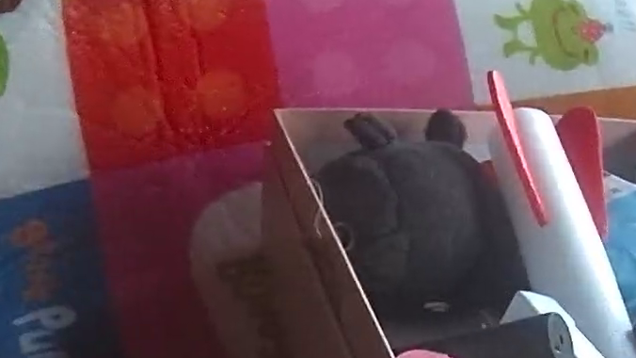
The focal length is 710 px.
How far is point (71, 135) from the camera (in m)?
0.31
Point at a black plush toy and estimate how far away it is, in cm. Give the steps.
Location: (416, 213)
Opposite edges: (370, 114), (462, 306)
Size in the image = √((462 − 370)² + (306 − 114)²) = 213 px
Real size ≈ 8.3 cm
Depth = focal length × real size / size in the image = 710 × 8.3 / 213 = 27.7 cm
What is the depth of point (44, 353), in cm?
24.8
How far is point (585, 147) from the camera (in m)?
0.27
